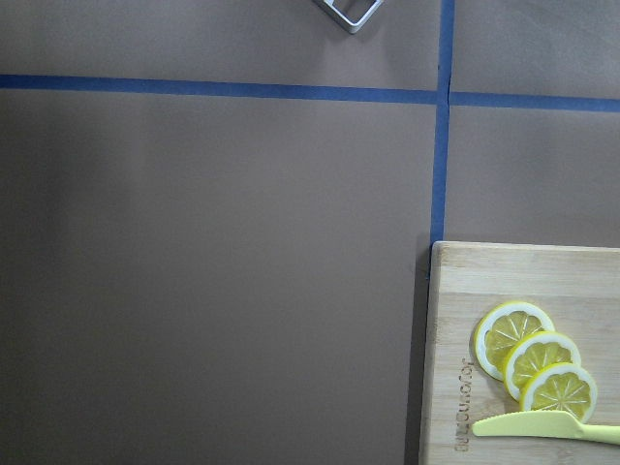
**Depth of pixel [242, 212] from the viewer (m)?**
0.333 m

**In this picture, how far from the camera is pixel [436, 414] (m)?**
0.334 m

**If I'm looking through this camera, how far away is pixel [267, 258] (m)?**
0.336 m

